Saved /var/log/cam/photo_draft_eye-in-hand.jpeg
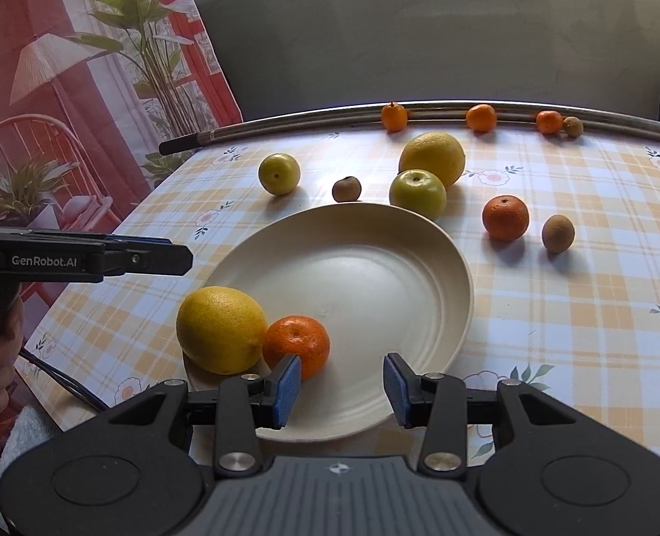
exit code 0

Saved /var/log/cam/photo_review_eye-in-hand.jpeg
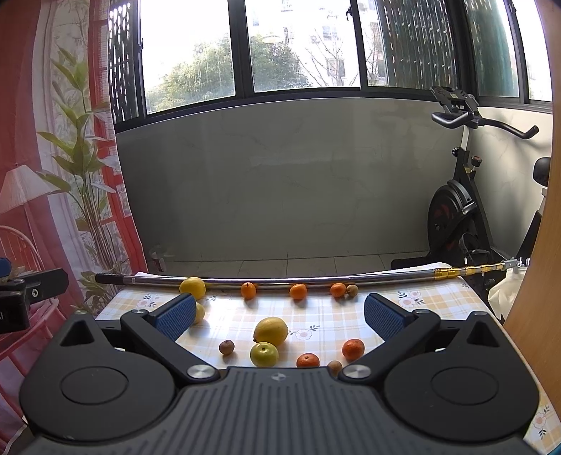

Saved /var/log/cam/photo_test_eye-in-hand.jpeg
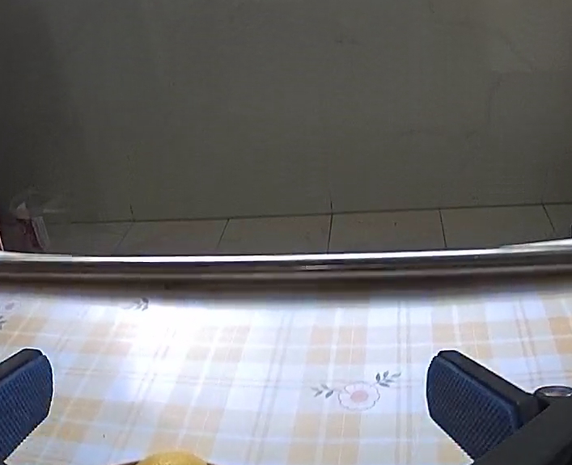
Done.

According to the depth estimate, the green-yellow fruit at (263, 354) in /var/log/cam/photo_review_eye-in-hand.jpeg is 38.5 cm from the camera.
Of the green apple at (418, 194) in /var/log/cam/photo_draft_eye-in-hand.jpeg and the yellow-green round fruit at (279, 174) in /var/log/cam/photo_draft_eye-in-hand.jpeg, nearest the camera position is the green apple.
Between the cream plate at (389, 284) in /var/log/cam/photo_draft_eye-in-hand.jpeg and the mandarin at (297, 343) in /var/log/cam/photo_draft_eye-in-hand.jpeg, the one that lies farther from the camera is the cream plate.
